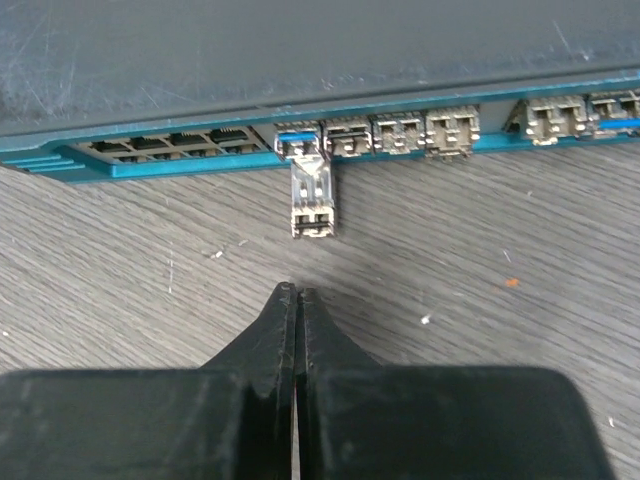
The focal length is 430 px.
depth to the worktop at (506, 300) = 139 millimeters.
the plug at (311, 203) z-depth = 140 millimeters.
distance the worktop at (506, 300) to the plug at (311, 203) = 70 millimeters.
depth to the flat dark-grey switch at (287, 60) = 117 millimeters.
distance between the flat dark-grey switch at (287, 60) and the point at (592, 31) = 74 millimeters.
depth difference (the switch port at (297, 141) farther than the point at (95, 394)) = 92 millimeters.
the point at (615, 92) vs the point at (552, 212) farther = The point at (552, 212).
range the point at (607, 416) to the switch port at (297, 141) = 123 millimeters.
